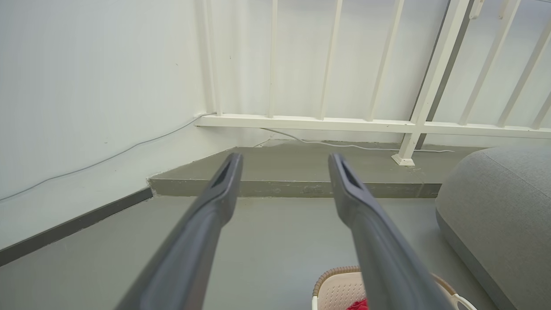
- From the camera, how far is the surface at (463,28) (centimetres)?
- ~79.7 centimetres
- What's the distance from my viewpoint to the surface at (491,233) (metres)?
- ~0.460 metres
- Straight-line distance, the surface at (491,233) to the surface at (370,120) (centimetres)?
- ~48.2 centimetres
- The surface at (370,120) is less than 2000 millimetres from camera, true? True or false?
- True
